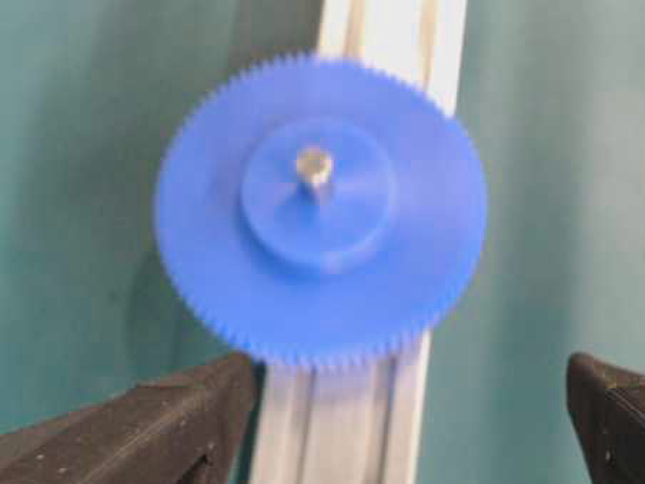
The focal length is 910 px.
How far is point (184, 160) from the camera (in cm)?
32.8
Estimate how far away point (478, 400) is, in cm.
34.6
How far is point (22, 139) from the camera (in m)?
0.39
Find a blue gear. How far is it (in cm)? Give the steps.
Position in the image: (306, 281)
Edge pixels: (158, 191), (483, 235)
Size in pixels = √((483 - 158)² + (235 - 191)²) = 328 px
Real size ≈ 11.8 cm
Depth = focal length · real size / size in pixels = 910 · 11.8 / 328 = 32.7 cm
